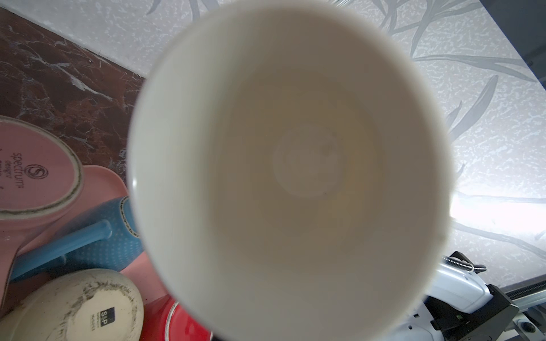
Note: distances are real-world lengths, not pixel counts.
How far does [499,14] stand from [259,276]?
3.124 ft

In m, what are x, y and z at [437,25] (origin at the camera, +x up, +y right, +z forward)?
(0.433, 0.530, 0.614)

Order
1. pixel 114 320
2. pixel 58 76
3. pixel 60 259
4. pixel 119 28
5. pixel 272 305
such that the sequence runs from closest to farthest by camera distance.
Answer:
pixel 272 305
pixel 114 320
pixel 60 259
pixel 58 76
pixel 119 28

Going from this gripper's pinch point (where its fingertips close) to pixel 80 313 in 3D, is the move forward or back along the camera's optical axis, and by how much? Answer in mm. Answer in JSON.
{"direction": "forward", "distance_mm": 56}

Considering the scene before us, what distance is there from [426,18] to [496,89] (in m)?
0.295

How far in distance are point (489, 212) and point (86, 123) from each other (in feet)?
3.374

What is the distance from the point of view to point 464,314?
0.309 m

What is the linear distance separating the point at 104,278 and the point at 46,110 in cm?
26.8

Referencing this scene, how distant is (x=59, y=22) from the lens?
36.9cm

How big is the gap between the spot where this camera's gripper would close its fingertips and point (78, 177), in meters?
0.188

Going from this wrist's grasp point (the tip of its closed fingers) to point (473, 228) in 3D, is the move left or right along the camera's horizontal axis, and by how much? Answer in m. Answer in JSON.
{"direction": "right", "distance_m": 0.627}

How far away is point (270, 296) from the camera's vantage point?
7.4 centimetres

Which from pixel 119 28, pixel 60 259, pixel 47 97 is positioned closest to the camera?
pixel 60 259

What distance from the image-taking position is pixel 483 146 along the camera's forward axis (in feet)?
1.918

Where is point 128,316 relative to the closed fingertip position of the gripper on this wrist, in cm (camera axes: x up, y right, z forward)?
(-7.4, -13.0, 8.0)

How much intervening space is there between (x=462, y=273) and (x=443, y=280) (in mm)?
44

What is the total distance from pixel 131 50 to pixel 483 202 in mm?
1078

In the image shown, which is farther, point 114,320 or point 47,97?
point 47,97

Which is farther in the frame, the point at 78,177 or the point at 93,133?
the point at 93,133

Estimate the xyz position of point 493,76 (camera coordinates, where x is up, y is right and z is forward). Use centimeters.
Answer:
(26.3, 66.3, 57.4)

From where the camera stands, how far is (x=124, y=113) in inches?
15.92

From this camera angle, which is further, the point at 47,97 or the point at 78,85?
the point at 78,85

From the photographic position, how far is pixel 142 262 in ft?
0.956

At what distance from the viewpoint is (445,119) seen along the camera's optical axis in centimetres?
61.1

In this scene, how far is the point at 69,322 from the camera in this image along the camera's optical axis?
0.467ft

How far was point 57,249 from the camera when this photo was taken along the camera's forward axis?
0.561 feet

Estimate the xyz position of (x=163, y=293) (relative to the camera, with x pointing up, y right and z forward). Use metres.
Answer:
(-0.179, -0.168, 0.297)
